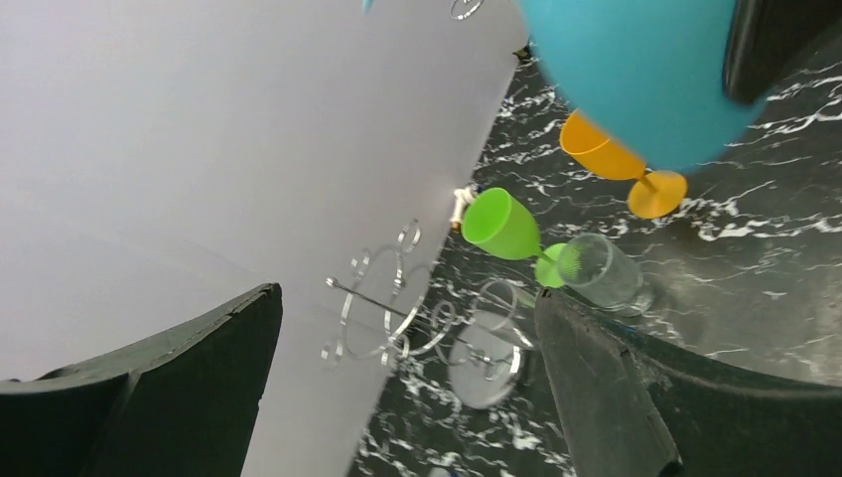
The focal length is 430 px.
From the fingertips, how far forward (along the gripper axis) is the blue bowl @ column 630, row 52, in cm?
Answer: 8.4 centimeters
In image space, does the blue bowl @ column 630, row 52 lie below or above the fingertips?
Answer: above
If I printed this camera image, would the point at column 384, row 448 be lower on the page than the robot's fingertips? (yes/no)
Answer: yes
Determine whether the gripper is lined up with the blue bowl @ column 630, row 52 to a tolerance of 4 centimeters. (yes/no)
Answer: no
